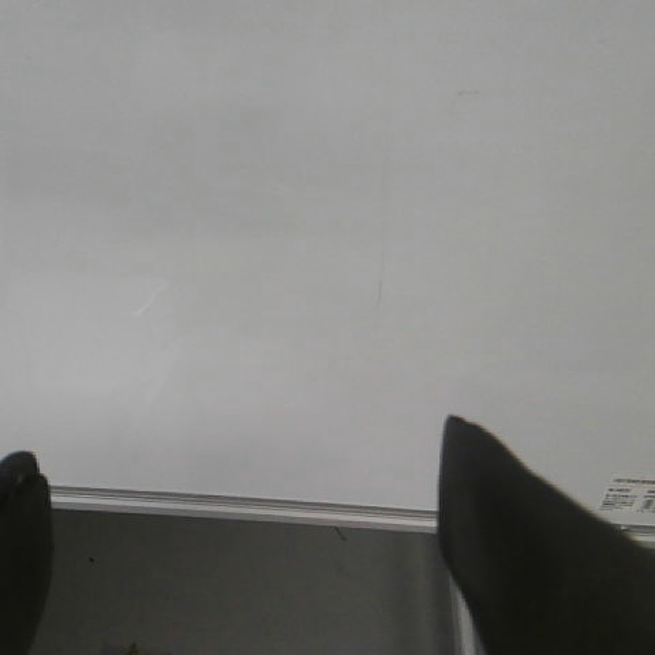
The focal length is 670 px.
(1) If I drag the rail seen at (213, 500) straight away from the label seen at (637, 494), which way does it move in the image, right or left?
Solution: left
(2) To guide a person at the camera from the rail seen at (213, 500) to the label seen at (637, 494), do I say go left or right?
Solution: right
